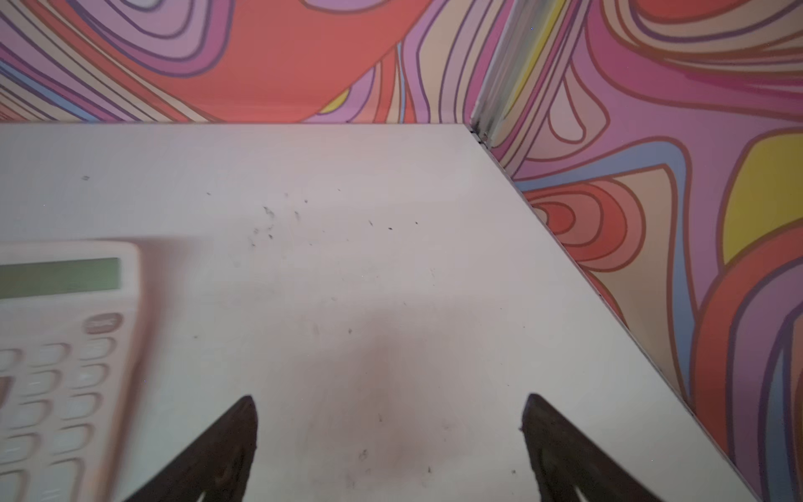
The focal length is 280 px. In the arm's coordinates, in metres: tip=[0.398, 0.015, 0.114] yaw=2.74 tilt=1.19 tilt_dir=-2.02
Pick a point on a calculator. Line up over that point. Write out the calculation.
Calculator: at (71, 286)
Where the gripper would land: (359, 455)
Gap right in the image ≈ -0.181 m
Gap up in the image ≈ 0.073 m
Image right, in the arm's axes = (cos(yaw), sin(yaw)) = (cos(2.74), sin(2.74)) = (-0.920, 0.391)
Image up, in the arm's axes = (-sin(yaw), cos(yaw)) = (-0.391, -0.920)
Move = gap right × image right + gap up × image up = -0.181 × (-0.920, 0.391) + 0.073 × (-0.391, -0.920) = (0.138, -0.138) m
Goal = tip + move = (0.398, 0.015) + (0.138, -0.138) = (0.536, -0.123) m
Length of the move = √(0.138² + (-0.138)²) = 0.195 m
Already lined up (within 0.02 m)? 0.195 ≥ 0.02, so no
